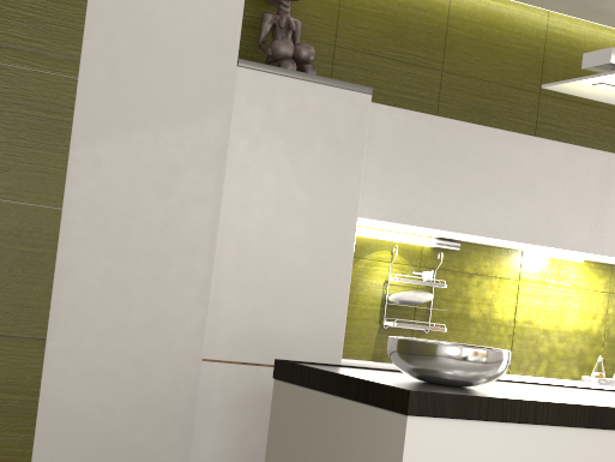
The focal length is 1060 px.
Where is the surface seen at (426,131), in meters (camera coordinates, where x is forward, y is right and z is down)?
(4.11, 0.45, -0.38)

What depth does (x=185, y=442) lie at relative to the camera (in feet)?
11.5

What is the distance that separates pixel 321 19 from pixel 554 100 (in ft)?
3.94

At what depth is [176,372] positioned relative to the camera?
137 inches

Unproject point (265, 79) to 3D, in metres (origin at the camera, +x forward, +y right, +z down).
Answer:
(3.64, -0.14, -0.51)

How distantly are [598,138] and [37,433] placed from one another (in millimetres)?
2938

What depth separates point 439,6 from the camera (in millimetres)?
4544

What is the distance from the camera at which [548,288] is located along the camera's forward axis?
4.81m

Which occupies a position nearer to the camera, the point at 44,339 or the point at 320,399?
the point at 320,399

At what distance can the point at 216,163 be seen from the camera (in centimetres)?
355

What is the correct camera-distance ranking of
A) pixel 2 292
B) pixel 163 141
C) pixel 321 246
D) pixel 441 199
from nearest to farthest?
pixel 2 292
pixel 163 141
pixel 321 246
pixel 441 199

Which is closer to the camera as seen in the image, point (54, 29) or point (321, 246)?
point (54, 29)

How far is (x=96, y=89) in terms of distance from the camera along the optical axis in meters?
3.36

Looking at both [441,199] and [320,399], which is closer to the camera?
[320,399]

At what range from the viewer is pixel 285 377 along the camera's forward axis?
9.23ft

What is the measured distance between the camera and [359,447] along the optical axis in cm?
246

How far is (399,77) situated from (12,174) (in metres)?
1.83

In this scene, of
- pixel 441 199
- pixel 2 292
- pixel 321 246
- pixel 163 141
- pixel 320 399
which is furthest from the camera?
pixel 441 199

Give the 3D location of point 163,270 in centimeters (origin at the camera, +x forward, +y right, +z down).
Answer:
(346, -47, 13)

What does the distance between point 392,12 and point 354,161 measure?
923mm

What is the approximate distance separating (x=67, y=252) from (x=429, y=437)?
147 centimetres

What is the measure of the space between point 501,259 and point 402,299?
1.99 ft

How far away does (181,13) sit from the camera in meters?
3.50
